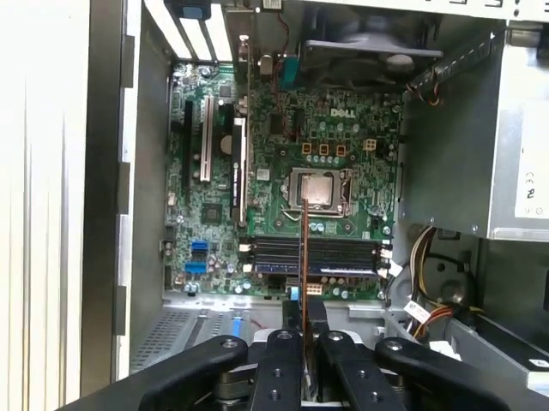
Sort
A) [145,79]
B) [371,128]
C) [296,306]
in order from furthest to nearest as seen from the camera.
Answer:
[371,128], [145,79], [296,306]

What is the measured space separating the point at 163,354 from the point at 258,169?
0.198 meters

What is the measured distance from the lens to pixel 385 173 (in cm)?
36.8

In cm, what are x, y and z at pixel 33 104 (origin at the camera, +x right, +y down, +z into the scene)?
(-25.8, -11.1, 35.7)

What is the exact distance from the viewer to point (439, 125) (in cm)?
30.1

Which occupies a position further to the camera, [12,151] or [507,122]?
[12,151]

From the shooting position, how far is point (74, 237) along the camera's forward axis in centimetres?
36.6

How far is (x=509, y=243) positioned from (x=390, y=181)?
132 mm

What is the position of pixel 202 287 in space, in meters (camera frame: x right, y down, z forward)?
(-0.078, 0.085, 0.368)

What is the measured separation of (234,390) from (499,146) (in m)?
0.227

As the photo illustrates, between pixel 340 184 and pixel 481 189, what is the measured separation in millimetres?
148

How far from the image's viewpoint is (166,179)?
1.176 ft

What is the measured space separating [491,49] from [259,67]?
200 mm

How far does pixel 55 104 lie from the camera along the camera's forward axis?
35.8 centimetres

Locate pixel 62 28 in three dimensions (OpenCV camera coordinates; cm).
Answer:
(-22.5, -19.1, 35.4)

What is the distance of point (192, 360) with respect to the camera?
97mm

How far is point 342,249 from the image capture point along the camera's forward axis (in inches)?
14.41

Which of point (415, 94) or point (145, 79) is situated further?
point (415, 94)

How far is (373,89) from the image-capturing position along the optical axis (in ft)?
1.018

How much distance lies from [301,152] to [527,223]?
8.23 inches

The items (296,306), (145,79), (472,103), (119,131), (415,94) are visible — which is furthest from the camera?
(415,94)

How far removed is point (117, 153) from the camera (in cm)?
20.3
